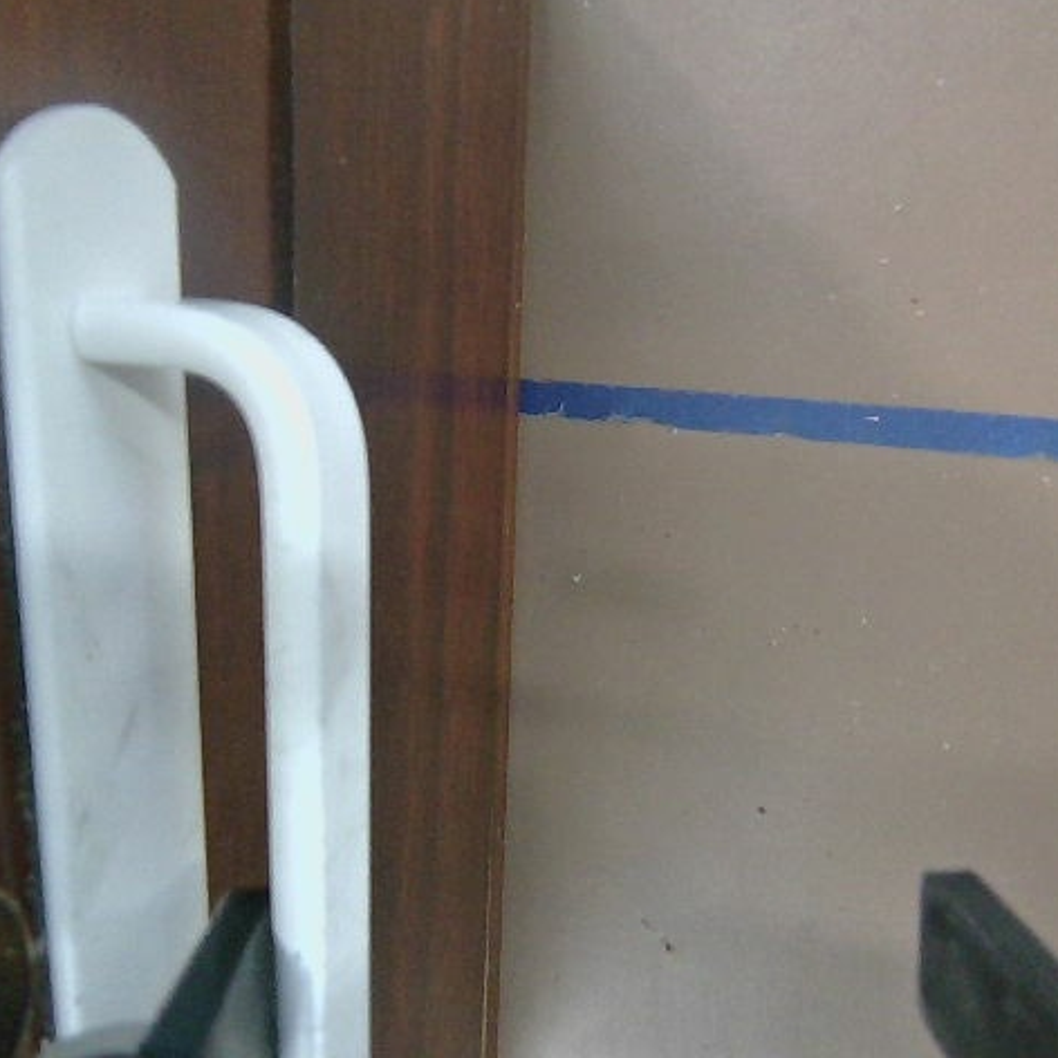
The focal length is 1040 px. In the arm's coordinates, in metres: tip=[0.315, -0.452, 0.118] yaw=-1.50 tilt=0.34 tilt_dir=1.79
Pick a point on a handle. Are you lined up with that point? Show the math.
Handle: at (99, 339)
Spot straight below the gripper: (720, 674)
Error right in the image ≈ -0.043 m
Error up in the image ≈ 0.086 m
Image right, in the arm's axes = (cos(yaw), sin(yaw)) = (cos(-1.50), sin(-1.50)) = (0.071, -0.997)
Image up, in the arm's axes = (-sin(yaw), cos(yaw)) = (0.997, 0.071)
Move = error right × image right + error up × image up = -0.043 × (0.071, -0.997) + 0.086 × (0.997, 0.071) = (0.083, 0.049) m
Target = tip + move = (0.315, -0.452) + (0.083, 0.049) = (0.398, -0.403) m
Distance to move = √(0.083² + 0.049²) = 0.096 m
Lined up (within 0.02 m)? 0.096 ≥ 0.02, so no
